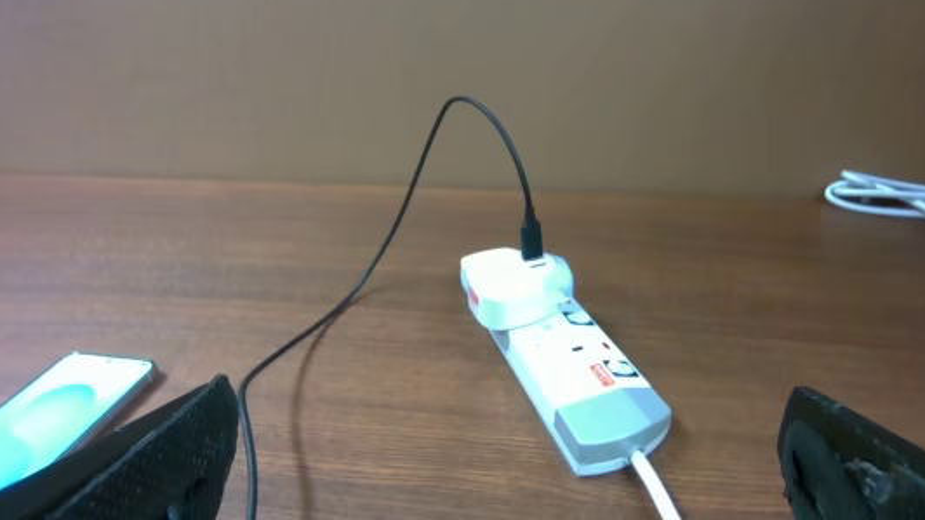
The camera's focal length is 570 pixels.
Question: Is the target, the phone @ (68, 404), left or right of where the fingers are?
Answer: left

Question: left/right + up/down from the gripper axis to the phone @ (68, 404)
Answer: 0.264 meters to the left, 0.175 meters down

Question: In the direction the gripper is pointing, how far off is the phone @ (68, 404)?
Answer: around 0.180 meters

